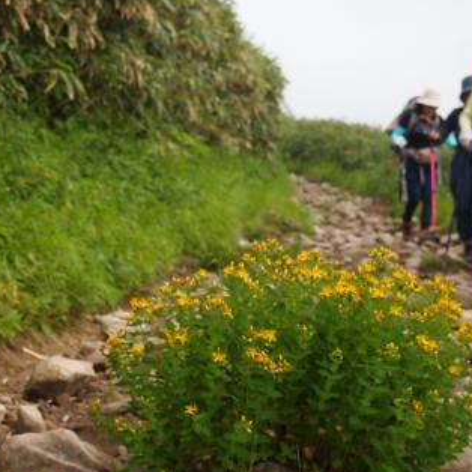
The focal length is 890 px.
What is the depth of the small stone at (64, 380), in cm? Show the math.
Opposite edges: (23, 392), (94, 368)
True span ~ 38.9 cm
Span in pixels = sqrt((94 - 23)**2 + (392 - 368)**2) = 75 px
Distance from the camera = focal length * true span / span in pixels = 890 * 38.9 / 75 = 461.6 cm
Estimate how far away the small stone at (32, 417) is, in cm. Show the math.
Opposite edges: (15, 421), (45, 421)
True span ~ 13.9 cm
Span in pixels = 45 - 15 = 30 px
Distance from the camera = focal length * true span / span in pixels = 890 * 13.9 / 30 = 412.4 cm
